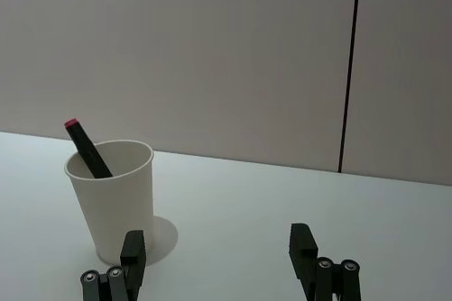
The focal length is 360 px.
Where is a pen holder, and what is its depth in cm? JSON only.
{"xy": [115, 205], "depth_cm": 33.7}
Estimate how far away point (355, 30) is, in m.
0.446
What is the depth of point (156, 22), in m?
0.536
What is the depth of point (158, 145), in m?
0.631
